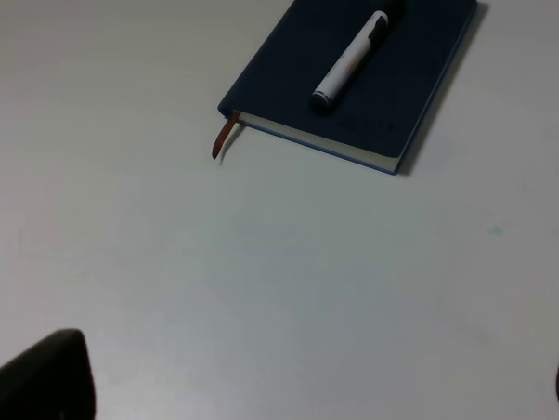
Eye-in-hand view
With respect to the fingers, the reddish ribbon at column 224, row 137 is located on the left.
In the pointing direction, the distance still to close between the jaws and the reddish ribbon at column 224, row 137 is 32.3 centimeters.
